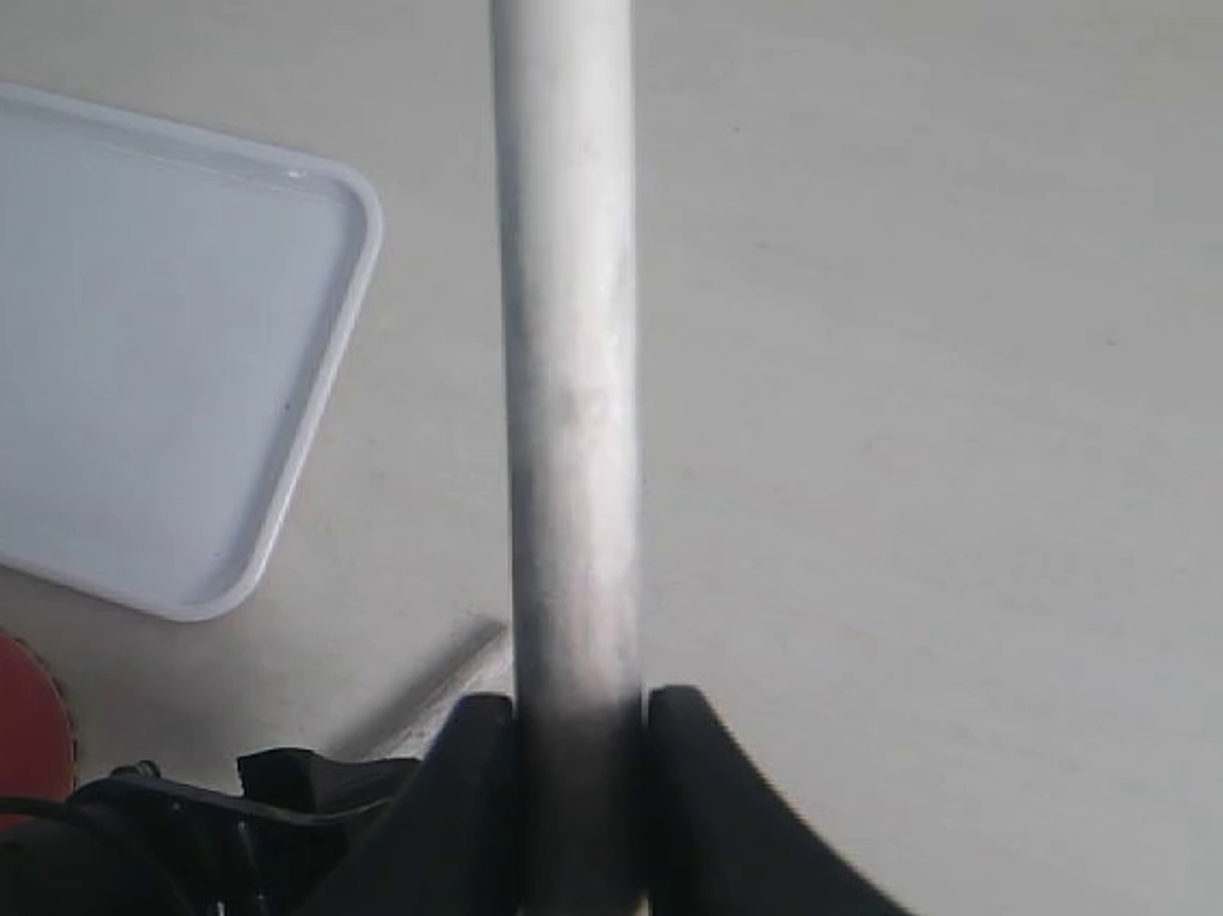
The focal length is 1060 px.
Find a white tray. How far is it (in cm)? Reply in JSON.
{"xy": [117, 292], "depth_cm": 45.7}
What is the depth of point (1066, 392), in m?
0.393
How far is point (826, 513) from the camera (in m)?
0.396
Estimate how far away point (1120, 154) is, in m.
0.408
